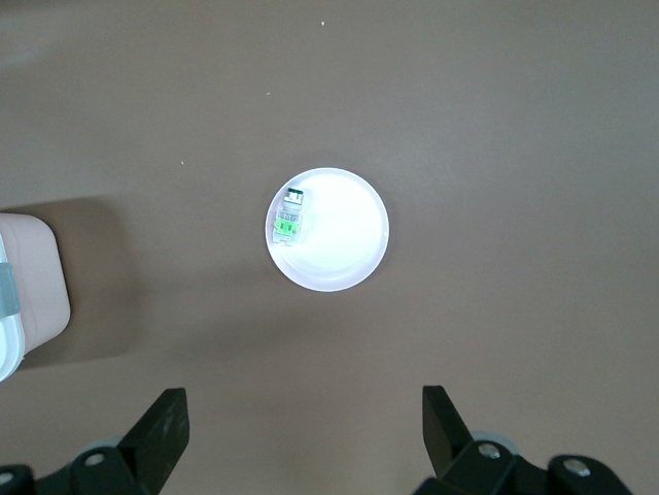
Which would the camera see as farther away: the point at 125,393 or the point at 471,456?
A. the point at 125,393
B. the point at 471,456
A
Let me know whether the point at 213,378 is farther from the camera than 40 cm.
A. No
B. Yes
B
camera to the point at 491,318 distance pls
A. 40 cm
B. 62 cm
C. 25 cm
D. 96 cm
B
